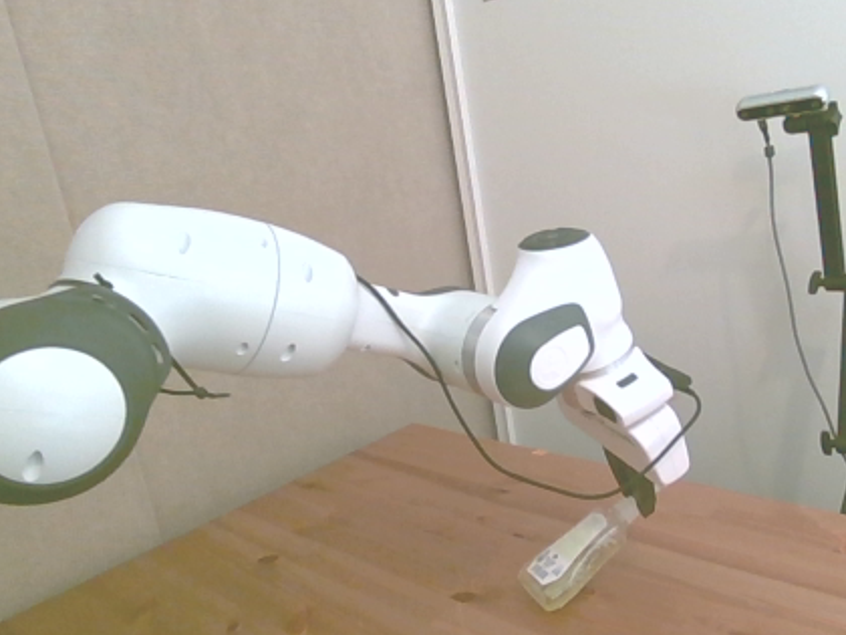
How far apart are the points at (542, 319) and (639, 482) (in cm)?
26.3
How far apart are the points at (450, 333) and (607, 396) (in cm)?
15.9
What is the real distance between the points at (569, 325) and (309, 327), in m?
0.244
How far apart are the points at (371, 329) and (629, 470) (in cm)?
32.3
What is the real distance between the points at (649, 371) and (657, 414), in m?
0.042
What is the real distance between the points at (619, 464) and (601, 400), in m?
0.142
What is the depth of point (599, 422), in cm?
83.4
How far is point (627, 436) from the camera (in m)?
0.792
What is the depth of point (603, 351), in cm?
75.6
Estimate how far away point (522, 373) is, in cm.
67.8
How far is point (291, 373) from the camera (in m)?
0.554
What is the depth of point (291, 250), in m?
0.526
